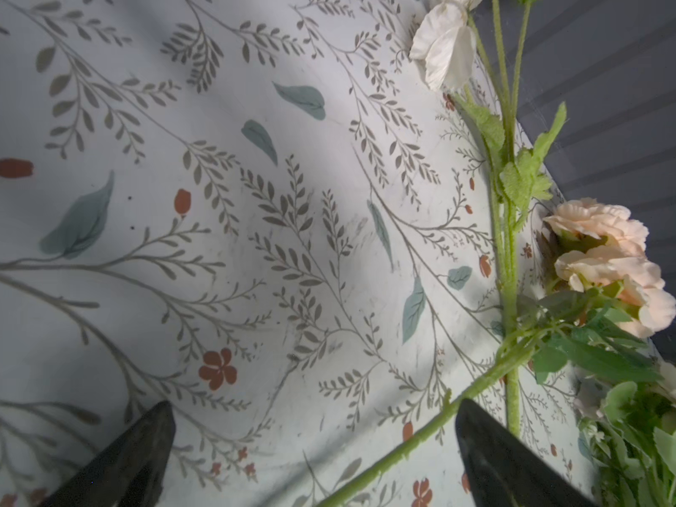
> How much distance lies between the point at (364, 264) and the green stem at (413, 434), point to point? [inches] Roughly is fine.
4 in
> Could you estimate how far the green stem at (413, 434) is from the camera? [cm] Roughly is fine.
16 cm
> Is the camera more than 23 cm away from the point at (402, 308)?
No
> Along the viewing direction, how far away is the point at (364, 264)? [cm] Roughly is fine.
16 cm
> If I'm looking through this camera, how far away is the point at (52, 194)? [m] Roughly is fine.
0.09 m
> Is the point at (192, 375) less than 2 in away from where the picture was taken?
No
